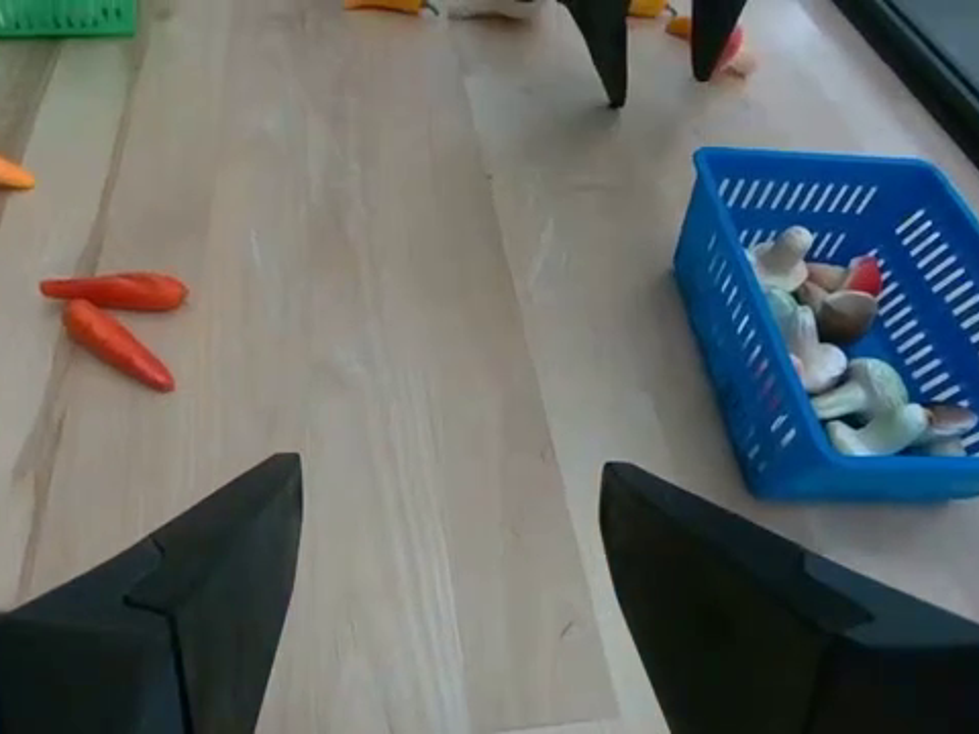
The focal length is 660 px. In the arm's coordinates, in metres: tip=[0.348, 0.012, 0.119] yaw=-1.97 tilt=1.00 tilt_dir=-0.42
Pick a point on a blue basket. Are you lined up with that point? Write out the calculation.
Blue basket: at (957, 333)
Going straight down, the gripper lands at: (418, 663)
Error right in the picture ≈ 0.222 m
Error up in the picture ≈ 0.124 m
Picture right, in the arm's axes = (cos(yaw), sin(yaw)) = (cos(-1.97), sin(-1.97)) = (-0.389, -0.921)
Picture up, in the arm's axes = (-sin(yaw), cos(yaw)) = (0.921, -0.389)
Move = error right × picture right + error up × picture up = 0.222 × (-0.389, -0.921) + 0.124 × (0.921, -0.389) = (0.028, -0.253) m
New position = tip + move = (0.348, 0.012) + (0.028, -0.253) = (0.376, -0.241) m
Length of the move = √(0.028² + (-0.253)²) = 0.255 m
Lined up (within 0.02 m)? 0.255 ≥ 0.02, so no
